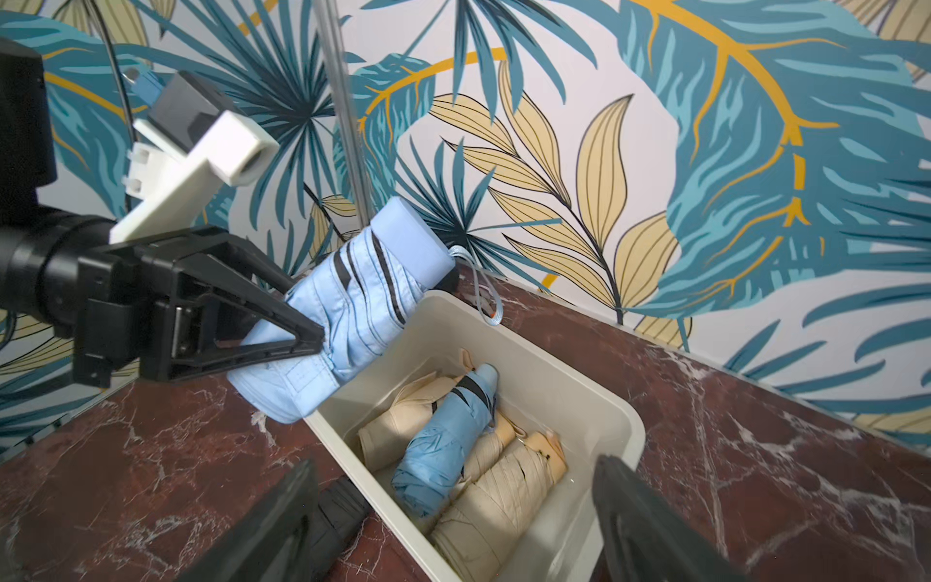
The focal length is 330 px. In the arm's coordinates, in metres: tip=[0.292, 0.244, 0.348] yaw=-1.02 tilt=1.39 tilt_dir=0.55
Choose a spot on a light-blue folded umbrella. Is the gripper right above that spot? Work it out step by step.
Light-blue folded umbrella: pixel (353, 297)
Going straight down, the gripper lands: below the image
Offset right in the image: about -0.066 m
Offset up in the image: about 0.111 m
Image right, in the arm's axes = (cos(yaw), sin(yaw)) = (cos(-1.02), sin(-1.02)) = (0.523, -0.852)
Image up, in the arm's axes = (-sin(yaw), cos(yaw)) = (0.852, 0.523)
Move = offset right * image right + offset up * image up = -0.066 * (0.523, -0.852) + 0.111 * (0.852, 0.523) = (0.060, 0.114) m
New position = tip + move = (0.292, 0.244) + (0.060, 0.114) = (0.352, 0.358) m
Length of the move = sqrt(0.060^2 + 0.114^2) = 0.129 m
Lined up (within 0.02 m)? 0.129 >= 0.02, so no
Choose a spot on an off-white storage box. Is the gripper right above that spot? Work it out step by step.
Off-white storage box: pixel (548, 393)
Going straight down, the gripper lands: below the image
Offset right in the image: about 0.103 m
Offset up in the image: about 0.188 m
Image right, in the arm's axes = (cos(yaw), sin(yaw)) = (cos(-1.02), sin(-1.02)) = (0.523, -0.852)
Image up, in the arm's axes = (-sin(yaw), cos(yaw)) = (0.852, 0.523)
Move = offset right * image right + offset up * image up = 0.103 * (0.523, -0.852) + 0.188 * (0.852, 0.523) = (0.214, 0.011) m
New position = tip + move = (0.292, 0.244) + (0.214, 0.011) = (0.506, 0.255) m
Length of the move = sqrt(0.214^2 + 0.011^2) = 0.214 m
Lined up (within 0.02 m)? 0.214 >= 0.02, so no
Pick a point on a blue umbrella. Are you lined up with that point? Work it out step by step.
Blue umbrella: pixel (443, 454)
Going straight down, the gripper lands: below the image
Offset right in the image: about -0.017 m
Offset up in the image: about 0.128 m
Image right, in the arm's axes = (cos(yaw), sin(yaw)) = (cos(-1.02), sin(-1.02)) = (0.523, -0.852)
Image up, in the arm's axes = (-sin(yaw), cos(yaw)) = (0.852, 0.523)
Move = offset right * image right + offset up * image up = -0.017 * (0.523, -0.852) + 0.128 * (0.852, 0.523) = (0.100, 0.081) m
New position = tip + move = (0.292, 0.244) + (0.100, 0.081) = (0.392, 0.325) m
Length of the move = sqrt(0.100^2 + 0.081^2) = 0.129 m
Lined up (within 0.02 m)? 0.129 >= 0.02, so no
